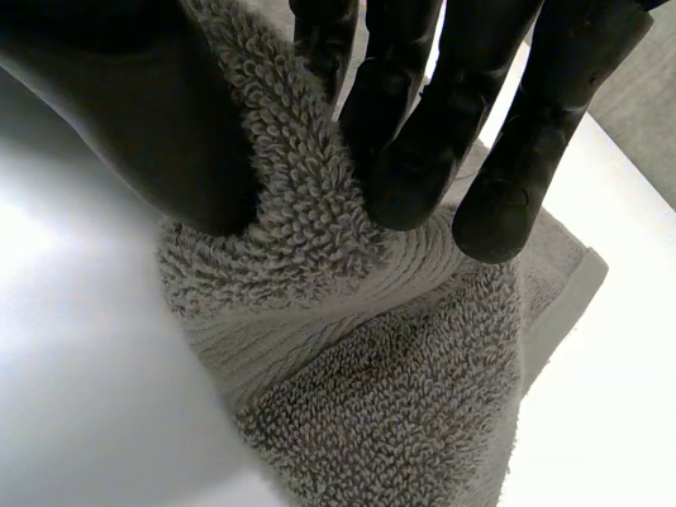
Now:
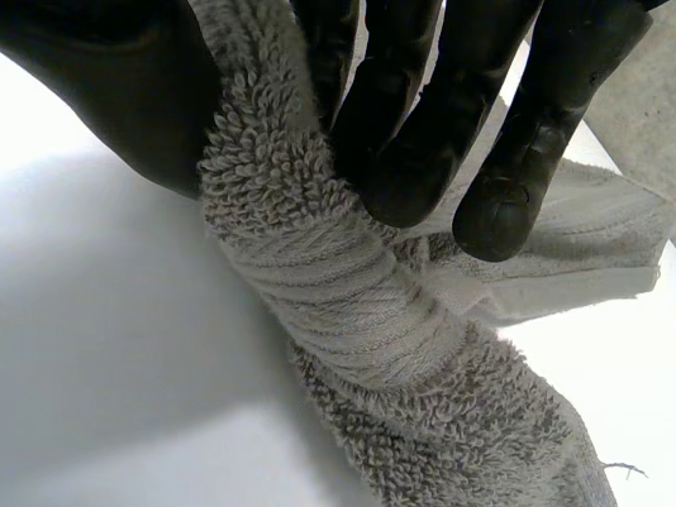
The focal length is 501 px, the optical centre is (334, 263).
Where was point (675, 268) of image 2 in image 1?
out of view
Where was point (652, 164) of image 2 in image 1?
out of view
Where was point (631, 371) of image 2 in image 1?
out of view
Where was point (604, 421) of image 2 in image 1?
out of view
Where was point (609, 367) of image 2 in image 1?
out of view
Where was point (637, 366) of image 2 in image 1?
out of view
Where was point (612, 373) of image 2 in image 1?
out of view
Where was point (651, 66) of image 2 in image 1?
out of view
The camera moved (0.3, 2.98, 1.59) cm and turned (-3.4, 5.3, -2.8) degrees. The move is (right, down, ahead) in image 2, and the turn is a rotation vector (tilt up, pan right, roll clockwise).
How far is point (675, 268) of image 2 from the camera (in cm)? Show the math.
Match in image 1: out of view, so can't triangulate
Depth by eye: about 53.0 cm
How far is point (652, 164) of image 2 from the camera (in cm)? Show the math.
Match in image 1: out of view, so can't triangulate
Depth by eye: about 56.9 cm
